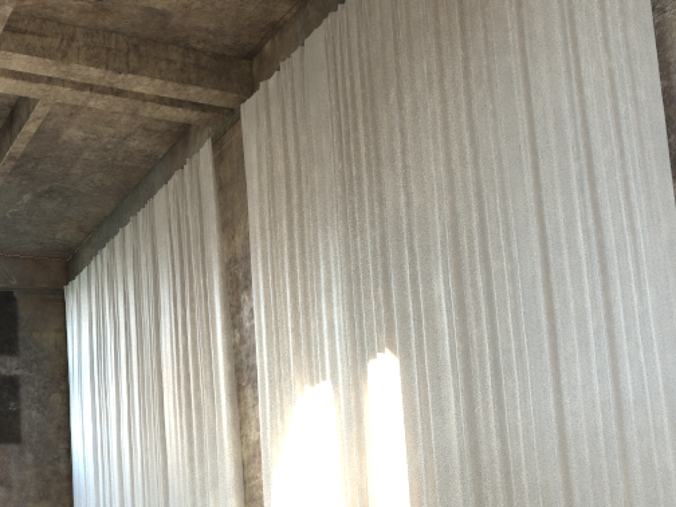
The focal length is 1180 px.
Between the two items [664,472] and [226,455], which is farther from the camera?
[226,455]

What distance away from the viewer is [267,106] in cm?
1586

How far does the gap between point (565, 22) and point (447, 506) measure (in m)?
4.59

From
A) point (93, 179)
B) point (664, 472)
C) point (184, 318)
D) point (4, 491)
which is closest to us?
point (664, 472)

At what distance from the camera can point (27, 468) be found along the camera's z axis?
2312 centimetres

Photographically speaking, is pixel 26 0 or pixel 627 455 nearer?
pixel 627 455

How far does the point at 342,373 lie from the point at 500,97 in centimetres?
389

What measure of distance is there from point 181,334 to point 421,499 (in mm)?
7101

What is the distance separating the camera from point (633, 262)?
934 cm

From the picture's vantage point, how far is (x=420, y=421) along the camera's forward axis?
38.8 ft

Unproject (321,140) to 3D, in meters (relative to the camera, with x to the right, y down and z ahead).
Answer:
(-0.19, -1.32, 14.46)

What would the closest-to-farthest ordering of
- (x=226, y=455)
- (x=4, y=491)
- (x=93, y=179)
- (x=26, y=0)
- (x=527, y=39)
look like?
(x=527, y=39) → (x=26, y=0) → (x=226, y=455) → (x=93, y=179) → (x=4, y=491)

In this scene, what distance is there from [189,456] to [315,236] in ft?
15.6

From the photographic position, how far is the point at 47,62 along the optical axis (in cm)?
1555

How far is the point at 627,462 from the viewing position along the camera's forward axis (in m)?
9.12

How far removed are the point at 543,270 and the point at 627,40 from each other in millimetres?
1996

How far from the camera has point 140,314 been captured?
1982 centimetres

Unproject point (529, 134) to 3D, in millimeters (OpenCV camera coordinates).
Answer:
(1706, -1042, 10690)

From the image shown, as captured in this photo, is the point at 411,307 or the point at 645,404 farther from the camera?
the point at 411,307

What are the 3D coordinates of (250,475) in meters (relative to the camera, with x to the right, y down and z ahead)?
(-1.20, 3.00, 15.88)

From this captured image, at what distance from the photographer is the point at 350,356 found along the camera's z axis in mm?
13223

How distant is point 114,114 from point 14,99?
1.44 metres

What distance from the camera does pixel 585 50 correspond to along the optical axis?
33.5 ft
